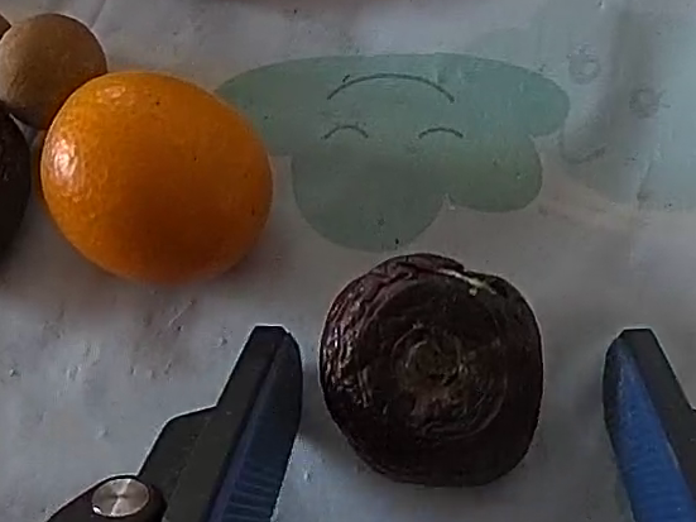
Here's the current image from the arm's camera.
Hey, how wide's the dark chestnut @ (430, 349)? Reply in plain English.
I'd estimate 3.2 cm.
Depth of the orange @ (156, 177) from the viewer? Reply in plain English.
Roughly 11.4 cm.
